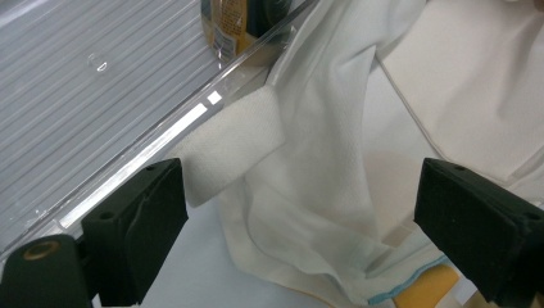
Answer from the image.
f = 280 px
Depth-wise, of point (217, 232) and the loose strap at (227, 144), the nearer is the loose strap at (227, 144).
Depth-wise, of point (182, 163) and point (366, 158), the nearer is point (182, 163).
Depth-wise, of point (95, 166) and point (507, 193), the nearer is point (507, 193).
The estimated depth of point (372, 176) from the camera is 9 inches.
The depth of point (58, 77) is 7 inches.
